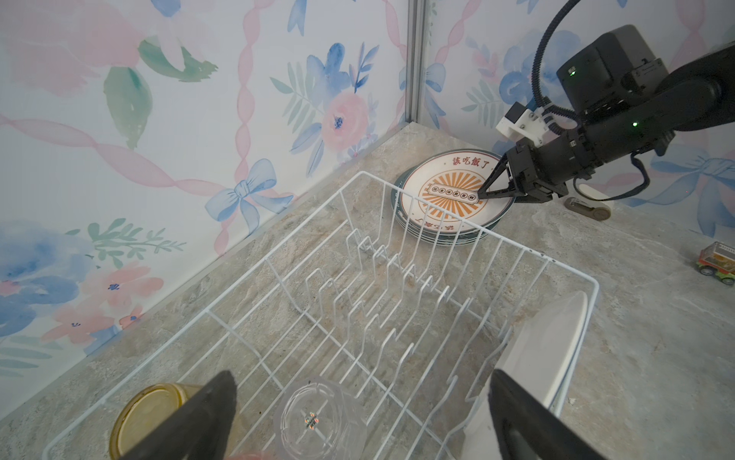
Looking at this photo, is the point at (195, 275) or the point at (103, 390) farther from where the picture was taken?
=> The point at (195, 275)
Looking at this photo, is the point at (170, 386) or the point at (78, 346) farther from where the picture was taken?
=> The point at (78, 346)
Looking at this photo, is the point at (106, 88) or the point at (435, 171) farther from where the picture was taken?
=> The point at (435, 171)
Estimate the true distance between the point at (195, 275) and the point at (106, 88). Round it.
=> 29 cm
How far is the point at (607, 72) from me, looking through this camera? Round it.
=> 28 cm
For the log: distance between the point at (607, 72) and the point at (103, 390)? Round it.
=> 74 cm
